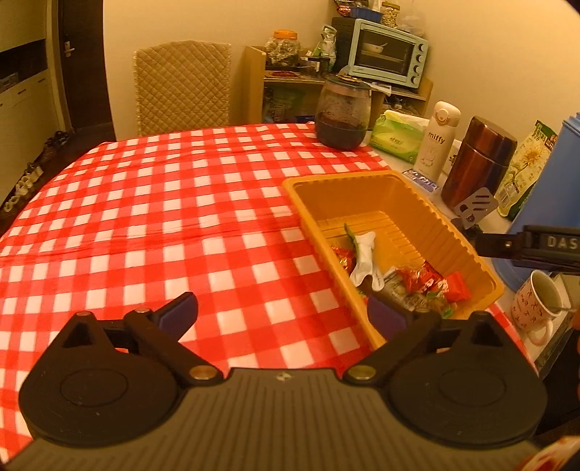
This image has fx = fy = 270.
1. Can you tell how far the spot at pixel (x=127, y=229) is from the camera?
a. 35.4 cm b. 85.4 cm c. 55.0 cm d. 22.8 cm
a
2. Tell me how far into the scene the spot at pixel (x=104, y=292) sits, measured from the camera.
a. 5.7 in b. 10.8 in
b
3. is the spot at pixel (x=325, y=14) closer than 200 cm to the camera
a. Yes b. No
a
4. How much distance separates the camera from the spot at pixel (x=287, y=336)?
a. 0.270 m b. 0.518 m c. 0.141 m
a
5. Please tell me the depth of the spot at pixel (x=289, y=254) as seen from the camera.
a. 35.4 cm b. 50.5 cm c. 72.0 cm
a
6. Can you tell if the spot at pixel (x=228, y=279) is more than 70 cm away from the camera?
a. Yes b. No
b
